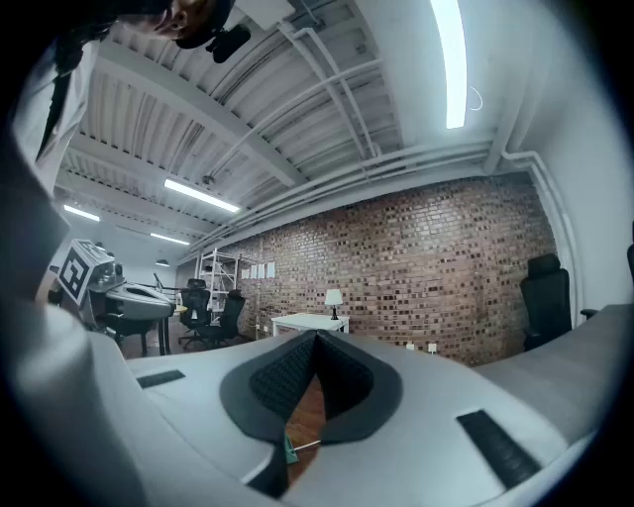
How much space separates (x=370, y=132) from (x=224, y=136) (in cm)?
166.5

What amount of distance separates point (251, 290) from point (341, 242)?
6.830 ft

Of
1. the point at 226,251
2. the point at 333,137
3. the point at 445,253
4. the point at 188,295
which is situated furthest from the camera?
the point at 226,251

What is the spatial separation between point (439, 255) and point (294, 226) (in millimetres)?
2173

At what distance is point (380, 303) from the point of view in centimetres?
160.7

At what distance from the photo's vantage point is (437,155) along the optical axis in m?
1.22

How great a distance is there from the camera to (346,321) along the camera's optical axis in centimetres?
166.5

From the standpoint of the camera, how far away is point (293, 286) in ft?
7.58

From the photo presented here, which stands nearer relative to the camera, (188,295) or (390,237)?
(390,237)

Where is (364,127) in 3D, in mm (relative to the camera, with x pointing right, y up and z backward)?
(466, 1197, -1144)

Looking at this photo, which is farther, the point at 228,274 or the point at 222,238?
the point at 222,238

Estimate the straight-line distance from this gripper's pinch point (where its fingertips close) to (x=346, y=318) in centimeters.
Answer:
181.2

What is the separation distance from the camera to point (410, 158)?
4.493ft

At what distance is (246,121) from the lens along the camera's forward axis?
1277 mm

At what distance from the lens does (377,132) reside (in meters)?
1.44

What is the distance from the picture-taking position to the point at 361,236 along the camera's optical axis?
190.9 centimetres

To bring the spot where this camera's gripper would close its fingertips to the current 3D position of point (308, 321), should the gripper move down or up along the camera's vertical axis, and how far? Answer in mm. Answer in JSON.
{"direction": "down", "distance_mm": 742}

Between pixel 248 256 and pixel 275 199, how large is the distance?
1.56 m

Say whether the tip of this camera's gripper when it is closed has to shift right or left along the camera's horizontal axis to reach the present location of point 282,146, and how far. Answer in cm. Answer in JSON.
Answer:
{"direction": "left", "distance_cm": 41.6}

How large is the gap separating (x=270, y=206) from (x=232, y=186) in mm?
804

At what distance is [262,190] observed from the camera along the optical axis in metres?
2.56

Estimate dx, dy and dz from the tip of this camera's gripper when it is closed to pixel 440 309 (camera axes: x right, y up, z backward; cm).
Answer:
(133.2, -55.8, -114.4)

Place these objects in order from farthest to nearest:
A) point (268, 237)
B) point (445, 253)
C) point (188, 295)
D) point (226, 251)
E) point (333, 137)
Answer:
point (226, 251), point (268, 237), point (188, 295), point (333, 137), point (445, 253)

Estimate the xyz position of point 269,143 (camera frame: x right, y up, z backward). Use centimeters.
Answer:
(-57.9, 138.9, -160.8)

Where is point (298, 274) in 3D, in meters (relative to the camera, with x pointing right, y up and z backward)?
(-0.263, -0.358, -2.309)

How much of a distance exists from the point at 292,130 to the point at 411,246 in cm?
195.1

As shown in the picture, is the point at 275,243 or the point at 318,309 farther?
the point at 275,243
